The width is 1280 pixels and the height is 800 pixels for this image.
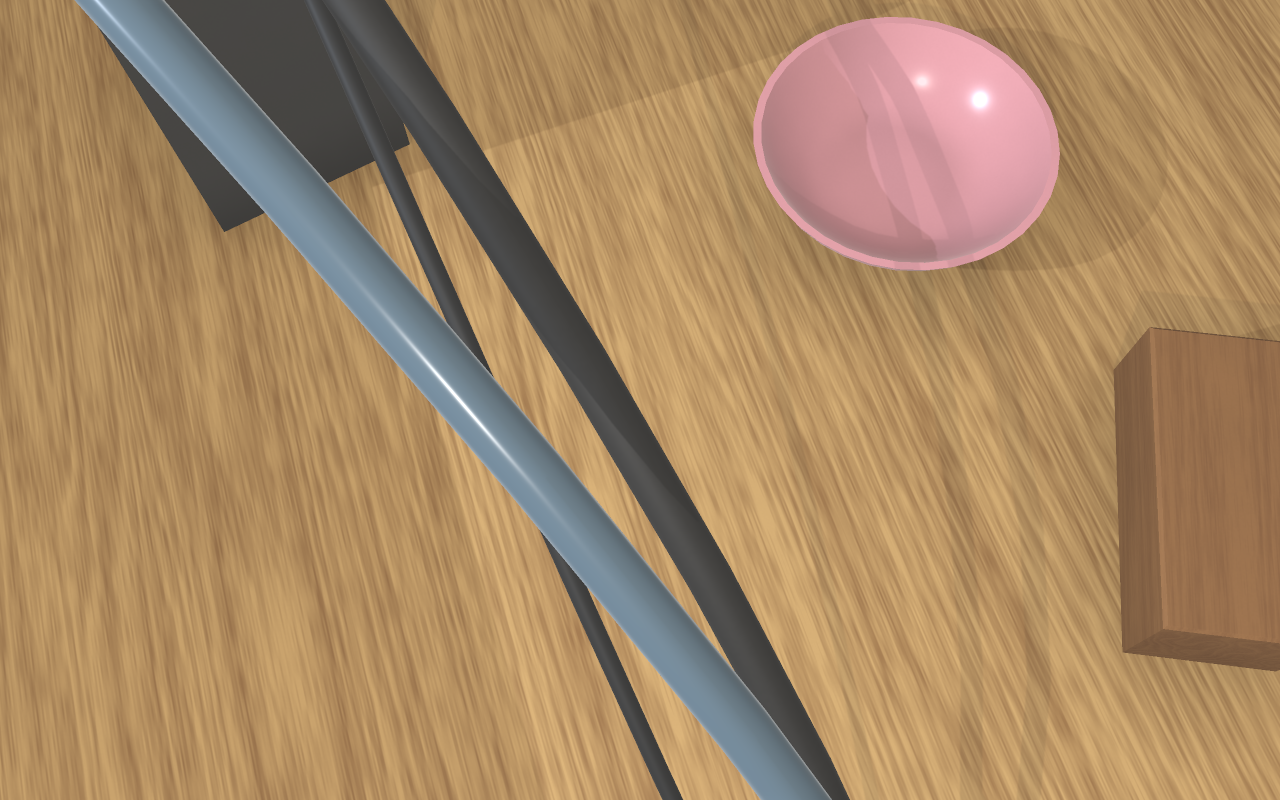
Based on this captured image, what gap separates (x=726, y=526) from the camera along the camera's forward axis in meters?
0.417

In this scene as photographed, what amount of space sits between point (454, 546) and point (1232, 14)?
0.388 metres

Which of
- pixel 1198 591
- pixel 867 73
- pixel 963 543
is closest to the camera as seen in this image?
pixel 1198 591

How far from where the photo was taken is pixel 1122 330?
0.446 metres

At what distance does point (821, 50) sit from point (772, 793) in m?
0.391

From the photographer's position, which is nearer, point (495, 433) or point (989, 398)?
point (495, 433)

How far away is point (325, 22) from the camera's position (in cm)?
19.1

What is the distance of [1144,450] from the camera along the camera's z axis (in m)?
0.398

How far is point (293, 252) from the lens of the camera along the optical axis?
0.462 m

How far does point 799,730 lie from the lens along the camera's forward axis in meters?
0.155

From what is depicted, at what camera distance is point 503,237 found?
0.132m

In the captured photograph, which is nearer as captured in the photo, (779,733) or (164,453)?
(779,733)

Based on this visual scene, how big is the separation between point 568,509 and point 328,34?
0.374 feet

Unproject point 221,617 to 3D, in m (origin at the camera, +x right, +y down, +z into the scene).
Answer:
(-0.141, 0.073, 0.406)

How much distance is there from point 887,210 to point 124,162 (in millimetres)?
302

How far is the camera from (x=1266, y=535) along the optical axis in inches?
14.81

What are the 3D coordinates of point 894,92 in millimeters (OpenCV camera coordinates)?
(101, -123, 480)
